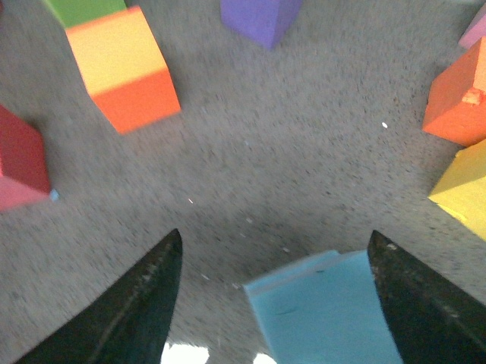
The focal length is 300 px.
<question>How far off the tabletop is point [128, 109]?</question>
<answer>3.7 centimeters</answer>
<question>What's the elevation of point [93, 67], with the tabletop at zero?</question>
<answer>6.9 centimeters</answer>
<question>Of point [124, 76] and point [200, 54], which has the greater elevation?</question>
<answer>Point [124, 76]</answer>
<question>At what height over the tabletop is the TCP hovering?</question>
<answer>15.2 centimeters</answer>
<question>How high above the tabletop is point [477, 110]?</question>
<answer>6.3 centimeters</answer>
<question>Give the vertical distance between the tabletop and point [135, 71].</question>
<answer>6.8 centimeters</answer>
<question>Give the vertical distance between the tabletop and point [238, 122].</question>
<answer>0.0 centimeters</answer>
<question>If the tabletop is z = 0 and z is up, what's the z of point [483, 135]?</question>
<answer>3.6 centimeters</answer>
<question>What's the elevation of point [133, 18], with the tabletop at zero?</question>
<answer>7.0 centimeters</answer>
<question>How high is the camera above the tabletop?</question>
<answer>25.3 centimeters</answer>
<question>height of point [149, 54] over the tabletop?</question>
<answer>6.8 centimeters</answer>
